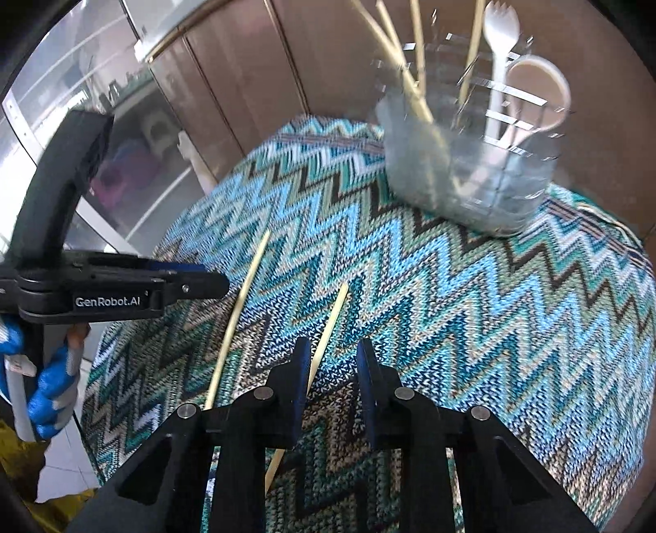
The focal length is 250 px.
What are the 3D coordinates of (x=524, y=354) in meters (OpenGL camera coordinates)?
(0.134, -0.052, -0.135)

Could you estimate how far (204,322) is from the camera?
203mm

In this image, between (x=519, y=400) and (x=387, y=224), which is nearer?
(x=519, y=400)

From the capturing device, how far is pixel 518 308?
5.96 inches

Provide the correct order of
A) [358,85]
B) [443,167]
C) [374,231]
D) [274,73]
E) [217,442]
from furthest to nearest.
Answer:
[274,73] > [358,85] > [374,231] > [443,167] > [217,442]

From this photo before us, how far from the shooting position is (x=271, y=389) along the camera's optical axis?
79 mm

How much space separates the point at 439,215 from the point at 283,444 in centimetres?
20.6

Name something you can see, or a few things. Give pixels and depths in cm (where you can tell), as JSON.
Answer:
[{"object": "white spork", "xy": [500, 53]}, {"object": "glass door", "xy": [140, 147]}, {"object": "pale spoon", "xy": [545, 90]}, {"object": "holder", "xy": [472, 181], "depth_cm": 15.4}]

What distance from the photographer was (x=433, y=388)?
0.143 metres

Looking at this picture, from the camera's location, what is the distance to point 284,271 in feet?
0.690

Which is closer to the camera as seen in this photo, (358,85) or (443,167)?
(443,167)

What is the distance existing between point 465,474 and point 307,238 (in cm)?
20.6

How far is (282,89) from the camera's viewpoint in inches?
12.88

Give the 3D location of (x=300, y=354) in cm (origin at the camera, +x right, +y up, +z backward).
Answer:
(-1.4, -3.2, -10.6)

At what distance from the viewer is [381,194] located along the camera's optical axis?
0.762 feet

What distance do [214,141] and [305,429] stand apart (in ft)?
2.343

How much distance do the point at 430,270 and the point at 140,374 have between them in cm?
29.1

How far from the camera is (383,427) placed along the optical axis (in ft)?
0.222
